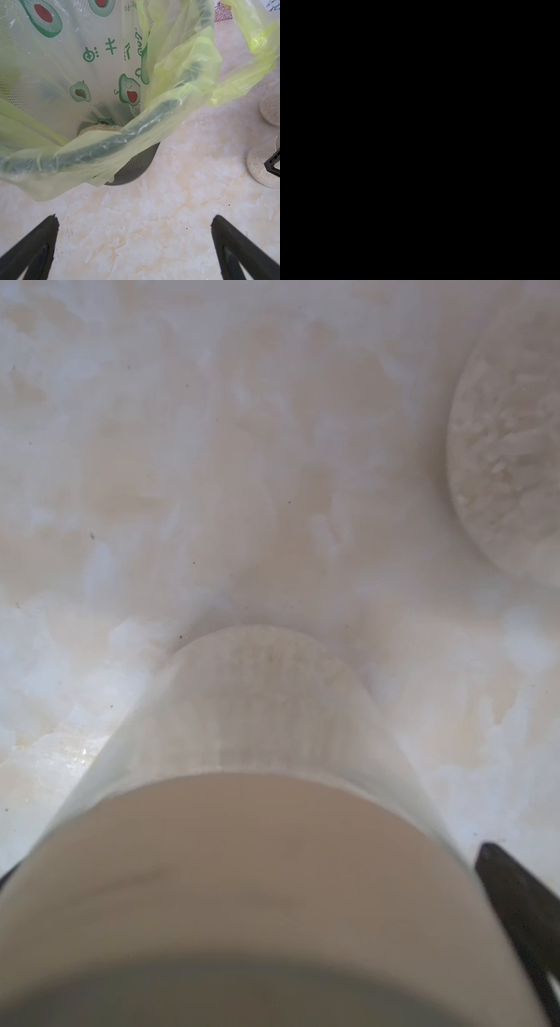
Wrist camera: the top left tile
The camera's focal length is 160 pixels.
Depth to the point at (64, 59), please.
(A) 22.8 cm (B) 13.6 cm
(A)

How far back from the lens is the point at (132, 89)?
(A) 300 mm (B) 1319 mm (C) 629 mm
(A)

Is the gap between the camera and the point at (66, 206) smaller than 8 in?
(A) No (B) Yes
(A)

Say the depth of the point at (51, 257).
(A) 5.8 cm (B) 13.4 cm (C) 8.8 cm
(C)

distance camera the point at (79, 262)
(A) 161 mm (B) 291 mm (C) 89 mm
(B)

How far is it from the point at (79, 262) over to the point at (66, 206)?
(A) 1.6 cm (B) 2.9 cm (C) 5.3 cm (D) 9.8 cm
(D)

